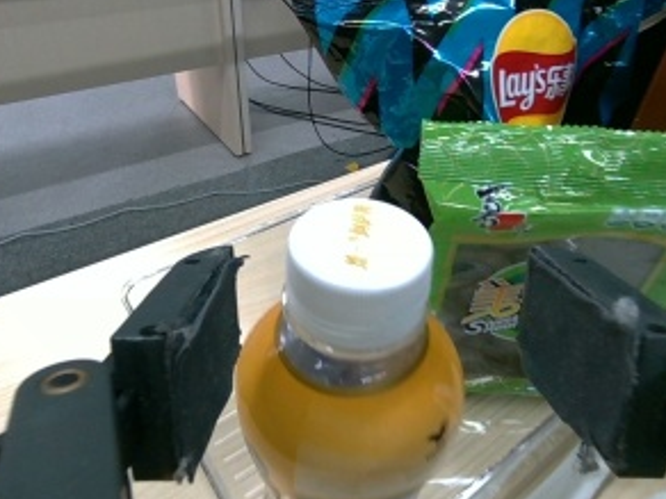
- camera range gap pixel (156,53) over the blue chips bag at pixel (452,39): 113.3 cm
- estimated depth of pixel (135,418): 7.0 cm
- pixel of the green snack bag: (575,213)
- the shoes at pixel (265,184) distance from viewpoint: Shoes not found
